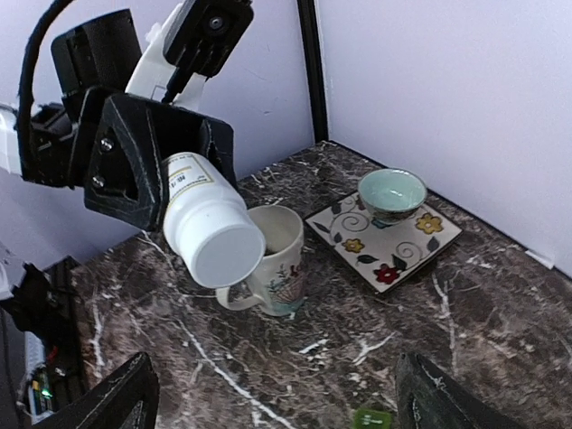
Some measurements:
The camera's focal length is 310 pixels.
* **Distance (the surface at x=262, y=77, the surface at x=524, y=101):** 547 mm
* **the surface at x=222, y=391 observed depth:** 346 mm
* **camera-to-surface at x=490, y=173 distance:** 478 mm
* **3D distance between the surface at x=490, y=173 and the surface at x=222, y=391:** 558 mm
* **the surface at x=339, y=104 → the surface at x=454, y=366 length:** 636 mm
